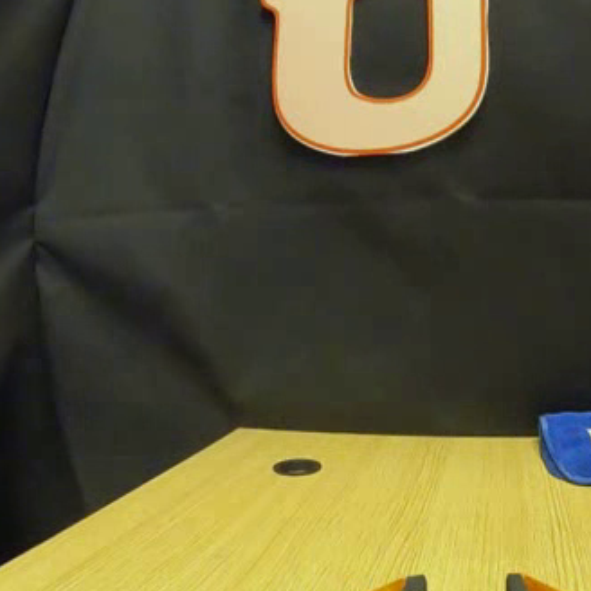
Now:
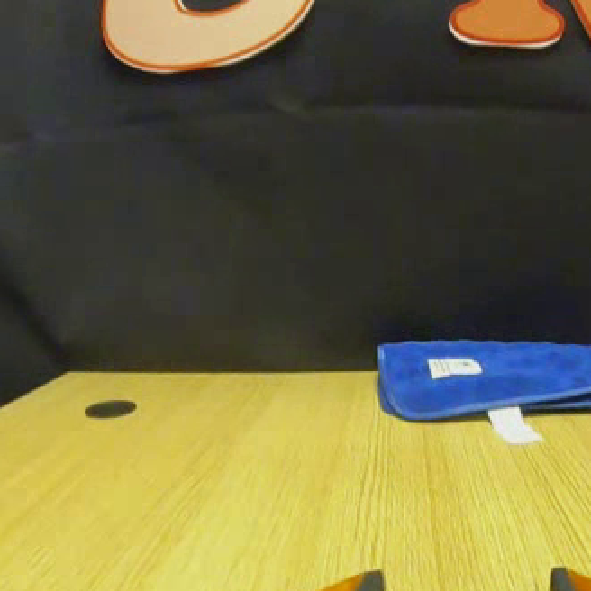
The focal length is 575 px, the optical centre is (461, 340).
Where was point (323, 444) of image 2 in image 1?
[506, 504]
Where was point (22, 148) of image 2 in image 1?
[198, 218]
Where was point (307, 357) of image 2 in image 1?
[475, 424]
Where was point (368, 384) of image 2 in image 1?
[531, 449]
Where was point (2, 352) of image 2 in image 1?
[178, 409]
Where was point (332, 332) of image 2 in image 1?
[500, 402]
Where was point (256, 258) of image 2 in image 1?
[434, 333]
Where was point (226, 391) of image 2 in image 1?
[403, 453]
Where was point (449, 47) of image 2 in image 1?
out of view
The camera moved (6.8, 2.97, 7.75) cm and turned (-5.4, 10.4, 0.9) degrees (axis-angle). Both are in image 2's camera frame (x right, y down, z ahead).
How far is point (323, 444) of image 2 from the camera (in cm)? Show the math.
Same point in image 1: (506, 504)
Lens distortion: too large to triangulate
Depth by eye ≈ 48.4 cm
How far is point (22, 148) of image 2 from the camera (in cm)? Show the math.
Same point in image 1: (198, 218)
Lens distortion: too large to triangulate
Depth by eye ≈ 50.8 cm
